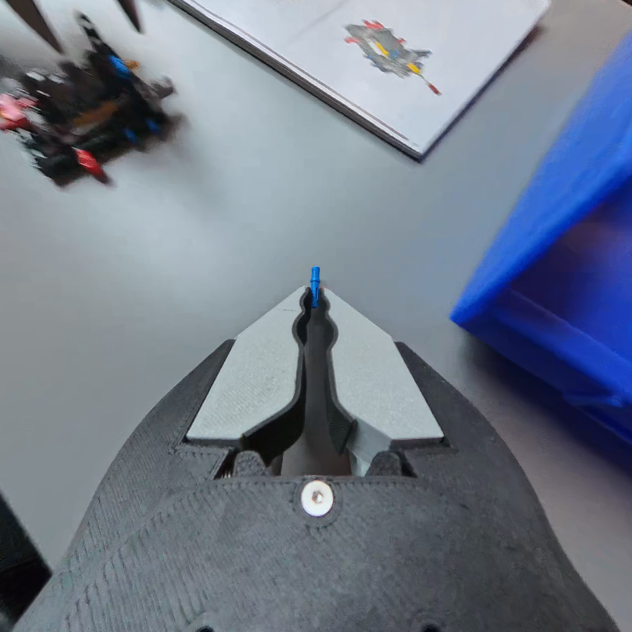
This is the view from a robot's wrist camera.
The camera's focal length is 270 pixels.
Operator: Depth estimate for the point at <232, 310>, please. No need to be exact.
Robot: Looks like 16 centimeters.
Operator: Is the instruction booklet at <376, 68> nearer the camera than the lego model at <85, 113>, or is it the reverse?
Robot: It's the lego model.
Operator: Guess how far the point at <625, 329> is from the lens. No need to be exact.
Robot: 16 centimeters from the camera.
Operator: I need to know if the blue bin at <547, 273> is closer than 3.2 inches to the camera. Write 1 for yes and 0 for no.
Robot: 0
